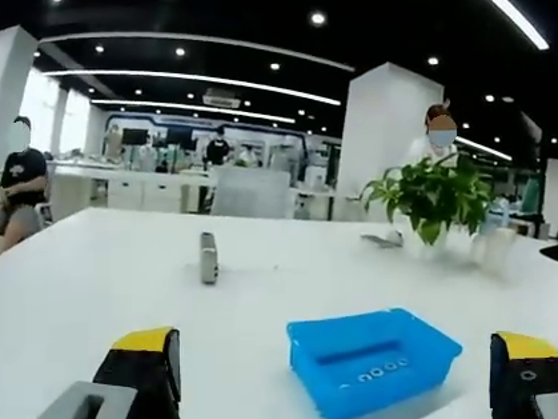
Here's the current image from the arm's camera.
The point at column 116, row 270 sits 49.1 centimetres from the camera.
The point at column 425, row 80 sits 285.1 centimetres from the camera.
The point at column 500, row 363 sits 6.7 centimetres from the camera.
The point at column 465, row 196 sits 63.1 centimetres from the camera.
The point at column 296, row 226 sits 110.1 centimetres from the camera.
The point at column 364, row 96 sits 325.5 centimetres from the camera.
